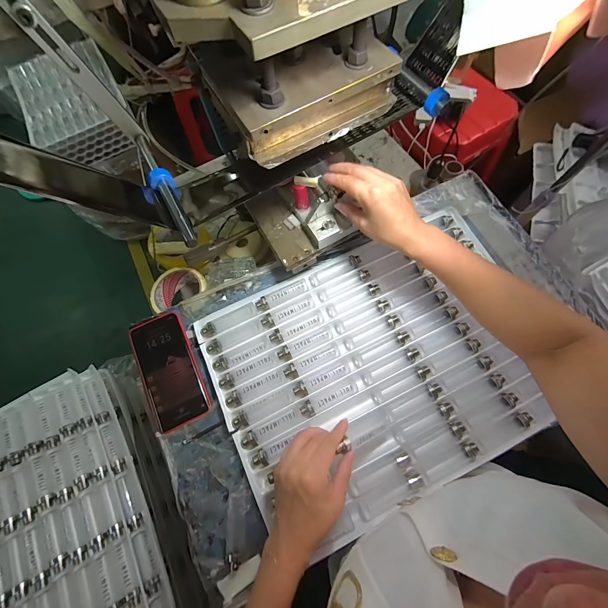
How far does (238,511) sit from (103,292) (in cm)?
136.4

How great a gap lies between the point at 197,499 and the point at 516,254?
590mm

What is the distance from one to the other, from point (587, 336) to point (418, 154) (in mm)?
738

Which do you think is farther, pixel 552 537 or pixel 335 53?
pixel 335 53

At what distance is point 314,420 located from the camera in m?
0.39

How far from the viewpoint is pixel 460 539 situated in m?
0.23

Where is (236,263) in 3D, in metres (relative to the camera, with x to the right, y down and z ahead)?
(-0.116, -0.069, 0.475)

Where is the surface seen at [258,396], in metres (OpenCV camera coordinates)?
(-0.063, 0.127, 0.384)

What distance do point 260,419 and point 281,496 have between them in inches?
4.13

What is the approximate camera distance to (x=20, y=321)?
1.18 meters

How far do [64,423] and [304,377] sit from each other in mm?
421

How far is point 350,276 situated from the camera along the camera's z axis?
0.44 metres

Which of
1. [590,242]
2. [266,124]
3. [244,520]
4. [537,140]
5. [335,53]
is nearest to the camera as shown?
[266,124]

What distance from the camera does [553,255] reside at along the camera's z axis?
1.614 feet

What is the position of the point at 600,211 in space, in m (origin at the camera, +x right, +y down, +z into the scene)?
(0.461, -0.144, 0.435)

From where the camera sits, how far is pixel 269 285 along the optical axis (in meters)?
0.45

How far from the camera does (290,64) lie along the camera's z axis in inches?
11.22

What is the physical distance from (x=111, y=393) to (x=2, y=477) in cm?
18.3

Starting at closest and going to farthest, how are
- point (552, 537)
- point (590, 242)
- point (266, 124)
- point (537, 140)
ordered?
1. point (552, 537)
2. point (266, 124)
3. point (590, 242)
4. point (537, 140)

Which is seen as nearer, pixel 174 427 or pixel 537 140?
pixel 174 427

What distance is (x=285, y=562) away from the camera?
0.27m

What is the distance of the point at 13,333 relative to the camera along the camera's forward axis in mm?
1155
